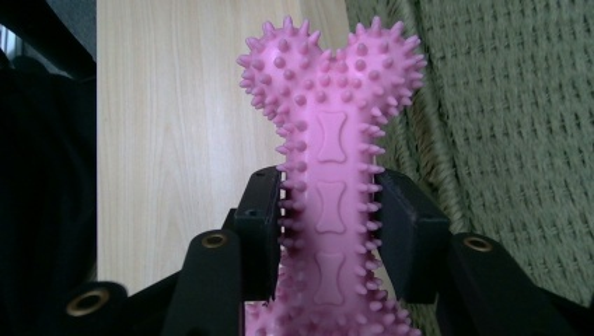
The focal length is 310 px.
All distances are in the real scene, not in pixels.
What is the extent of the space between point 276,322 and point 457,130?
0.221 meters

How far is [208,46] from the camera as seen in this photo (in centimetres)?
28.6

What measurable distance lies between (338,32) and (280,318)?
256 mm

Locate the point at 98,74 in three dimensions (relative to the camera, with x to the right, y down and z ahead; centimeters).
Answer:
(-19.2, -9.0, 29.4)

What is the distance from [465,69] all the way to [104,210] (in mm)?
331

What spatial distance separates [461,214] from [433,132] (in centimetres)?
6.6

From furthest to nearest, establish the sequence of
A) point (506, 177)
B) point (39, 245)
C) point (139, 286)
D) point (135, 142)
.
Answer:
1. point (39, 245)
2. point (135, 142)
3. point (139, 286)
4. point (506, 177)

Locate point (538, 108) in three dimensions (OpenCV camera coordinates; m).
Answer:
(0.189, -0.046, 0.235)

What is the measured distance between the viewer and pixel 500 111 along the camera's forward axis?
0.238 meters

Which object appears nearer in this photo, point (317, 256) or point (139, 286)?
point (317, 256)

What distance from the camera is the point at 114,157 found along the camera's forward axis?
0.904ft

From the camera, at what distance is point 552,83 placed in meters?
0.238

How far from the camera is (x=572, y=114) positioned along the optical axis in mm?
232

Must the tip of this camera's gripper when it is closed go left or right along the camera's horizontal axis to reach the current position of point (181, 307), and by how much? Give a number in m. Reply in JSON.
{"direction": "left", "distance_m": 0.027}

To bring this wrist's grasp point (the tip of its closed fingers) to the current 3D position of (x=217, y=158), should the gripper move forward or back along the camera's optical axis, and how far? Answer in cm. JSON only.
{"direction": "forward", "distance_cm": 15.1}

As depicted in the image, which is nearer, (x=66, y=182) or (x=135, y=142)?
(x=135, y=142)

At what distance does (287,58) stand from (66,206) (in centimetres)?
35.4

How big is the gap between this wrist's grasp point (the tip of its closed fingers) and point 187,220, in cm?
18.0

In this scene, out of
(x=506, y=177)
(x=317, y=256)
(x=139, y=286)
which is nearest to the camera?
(x=317, y=256)

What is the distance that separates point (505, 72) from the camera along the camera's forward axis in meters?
0.244

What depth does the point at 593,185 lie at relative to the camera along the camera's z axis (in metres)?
0.221

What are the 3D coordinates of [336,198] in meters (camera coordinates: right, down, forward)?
(0.010, 0.008, 0.077)

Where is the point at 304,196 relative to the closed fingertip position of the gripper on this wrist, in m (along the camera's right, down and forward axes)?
(-0.007, 0.001, -0.034)

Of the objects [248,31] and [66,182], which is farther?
[66,182]

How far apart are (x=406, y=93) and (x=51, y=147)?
40.5 centimetres

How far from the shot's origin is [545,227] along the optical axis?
0.219 meters

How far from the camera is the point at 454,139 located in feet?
0.781
